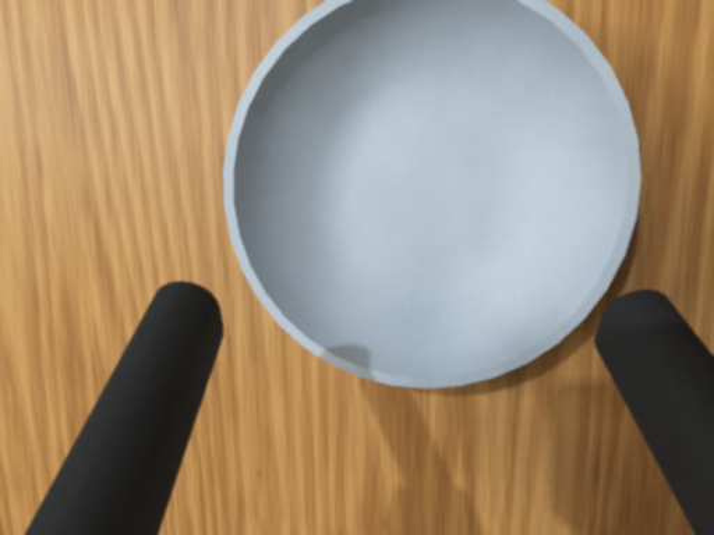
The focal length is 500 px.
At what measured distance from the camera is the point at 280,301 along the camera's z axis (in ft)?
0.488

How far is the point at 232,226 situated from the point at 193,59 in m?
0.063

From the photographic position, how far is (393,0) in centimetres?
13.2

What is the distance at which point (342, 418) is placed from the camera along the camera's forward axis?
17.8 cm

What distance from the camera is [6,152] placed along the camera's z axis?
0.183m

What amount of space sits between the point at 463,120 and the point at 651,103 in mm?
54

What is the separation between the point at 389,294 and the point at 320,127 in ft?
0.186

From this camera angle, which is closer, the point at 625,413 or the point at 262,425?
the point at 625,413

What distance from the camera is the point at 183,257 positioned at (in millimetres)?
178

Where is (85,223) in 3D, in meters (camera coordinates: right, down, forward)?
(-0.098, -0.016, 0.182)

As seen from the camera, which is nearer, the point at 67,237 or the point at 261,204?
the point at 261,204

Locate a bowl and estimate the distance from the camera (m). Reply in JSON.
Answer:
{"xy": [431, 184], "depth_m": 0.156}

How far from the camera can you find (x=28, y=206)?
0.185 meters

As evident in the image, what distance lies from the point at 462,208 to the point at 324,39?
0.063m

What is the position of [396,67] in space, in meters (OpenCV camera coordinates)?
(0.012, -0.059, 0.148)

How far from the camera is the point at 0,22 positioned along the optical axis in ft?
0.574

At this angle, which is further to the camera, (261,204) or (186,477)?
(186,477)

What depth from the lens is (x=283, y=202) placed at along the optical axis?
15.7cm
